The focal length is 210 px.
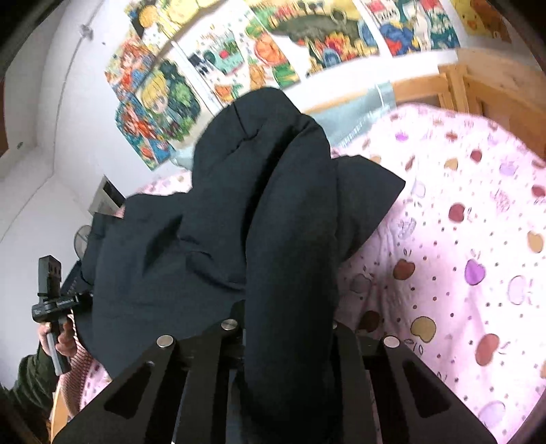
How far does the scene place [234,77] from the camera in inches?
20.37

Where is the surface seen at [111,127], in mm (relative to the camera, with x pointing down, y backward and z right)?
(-532, -737, -845)

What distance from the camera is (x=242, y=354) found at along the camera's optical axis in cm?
7.1

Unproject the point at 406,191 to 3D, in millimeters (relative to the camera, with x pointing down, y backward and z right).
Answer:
(-38, -175, 129)

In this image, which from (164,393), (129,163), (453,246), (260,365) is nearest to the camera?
(164,393)

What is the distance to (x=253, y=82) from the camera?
0.522 m

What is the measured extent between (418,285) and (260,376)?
0.373 feet

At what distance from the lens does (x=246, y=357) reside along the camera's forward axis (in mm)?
69

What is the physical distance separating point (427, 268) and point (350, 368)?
102 mm

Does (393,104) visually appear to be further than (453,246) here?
Yes

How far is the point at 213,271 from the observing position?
143 millimetres

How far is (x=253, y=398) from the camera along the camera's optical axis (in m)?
0.058

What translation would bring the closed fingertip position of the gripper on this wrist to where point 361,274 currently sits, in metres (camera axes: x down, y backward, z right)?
(-0.005, -0.014, 0.063)

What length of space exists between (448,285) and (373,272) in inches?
2.32

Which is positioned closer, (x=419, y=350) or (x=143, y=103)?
(x=419, y=350)

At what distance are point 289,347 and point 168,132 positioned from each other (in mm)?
897

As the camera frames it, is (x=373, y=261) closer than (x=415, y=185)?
Yes

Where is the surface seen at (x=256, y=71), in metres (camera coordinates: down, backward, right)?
(-0.474, -0.493, -0.054)

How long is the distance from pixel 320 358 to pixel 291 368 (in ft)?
0.038

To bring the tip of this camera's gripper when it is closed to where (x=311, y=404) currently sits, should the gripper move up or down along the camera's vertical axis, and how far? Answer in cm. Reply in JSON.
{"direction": "down", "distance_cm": 2.6}

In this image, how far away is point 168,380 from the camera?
5.0 centimetres

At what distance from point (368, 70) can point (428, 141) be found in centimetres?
41.9

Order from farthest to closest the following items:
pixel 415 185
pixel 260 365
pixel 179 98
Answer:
pixel 179 98, pixel 415 185, pixel 260 365

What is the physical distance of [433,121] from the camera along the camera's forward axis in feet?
0.611

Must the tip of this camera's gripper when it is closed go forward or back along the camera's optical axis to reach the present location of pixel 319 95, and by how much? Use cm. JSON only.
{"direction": "forward", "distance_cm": 38.1}

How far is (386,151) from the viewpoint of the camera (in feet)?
0.716

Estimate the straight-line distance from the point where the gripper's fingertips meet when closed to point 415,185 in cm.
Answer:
16.3
